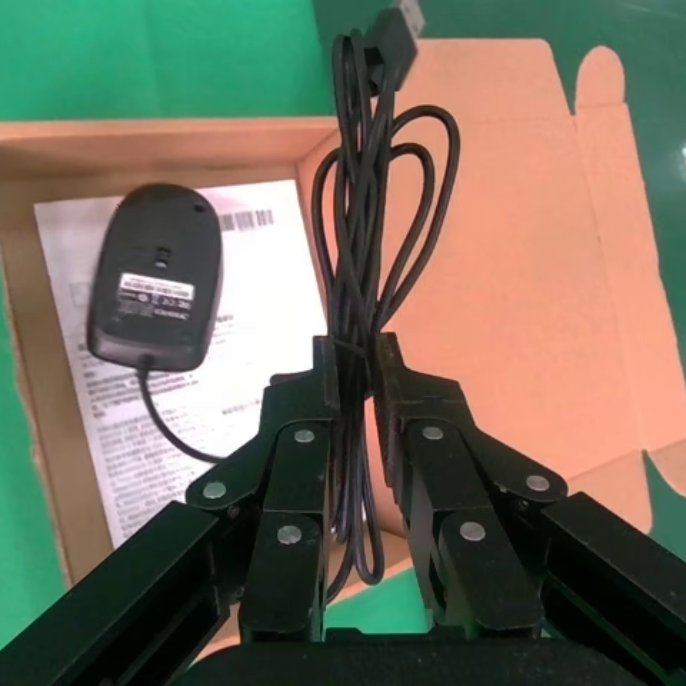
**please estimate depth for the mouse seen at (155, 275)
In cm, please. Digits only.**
30.3

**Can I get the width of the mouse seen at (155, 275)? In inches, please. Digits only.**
2.3

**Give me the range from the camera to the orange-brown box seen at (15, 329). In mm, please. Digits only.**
289

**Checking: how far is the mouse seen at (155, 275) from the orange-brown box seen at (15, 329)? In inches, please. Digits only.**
2.7

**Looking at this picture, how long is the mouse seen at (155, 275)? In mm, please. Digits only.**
96

